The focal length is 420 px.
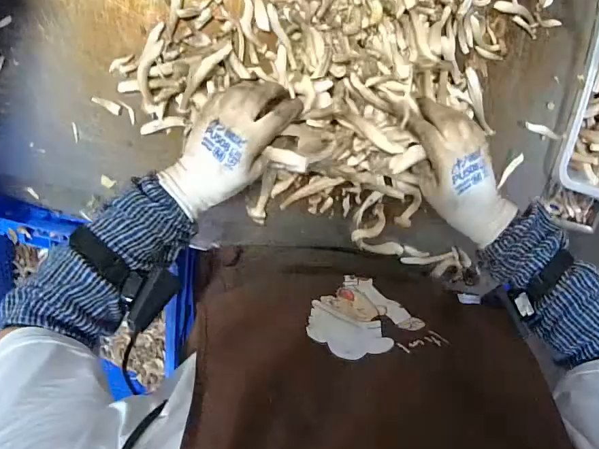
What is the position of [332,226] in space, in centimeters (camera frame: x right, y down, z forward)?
(4.6, 0.4, 57.6)

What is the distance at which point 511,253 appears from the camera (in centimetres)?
40.8

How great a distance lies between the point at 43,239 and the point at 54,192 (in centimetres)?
7.2

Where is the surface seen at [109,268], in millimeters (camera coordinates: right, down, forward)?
(-182, 47, 373)

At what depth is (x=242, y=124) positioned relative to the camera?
0.402 metres

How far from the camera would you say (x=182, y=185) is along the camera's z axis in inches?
16.67

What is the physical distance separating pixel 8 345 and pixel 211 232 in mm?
348

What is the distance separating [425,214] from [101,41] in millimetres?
508

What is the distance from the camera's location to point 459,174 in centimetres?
41.7

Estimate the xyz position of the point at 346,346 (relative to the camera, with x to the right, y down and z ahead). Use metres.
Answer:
(0.037, 0.096, 0.317)

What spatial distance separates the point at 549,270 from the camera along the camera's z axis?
0.392 metres

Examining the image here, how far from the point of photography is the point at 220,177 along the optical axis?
419 mm

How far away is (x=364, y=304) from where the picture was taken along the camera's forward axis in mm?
378

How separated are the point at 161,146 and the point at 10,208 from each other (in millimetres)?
312

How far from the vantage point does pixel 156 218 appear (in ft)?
1.311

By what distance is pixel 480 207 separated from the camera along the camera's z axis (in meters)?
0.427
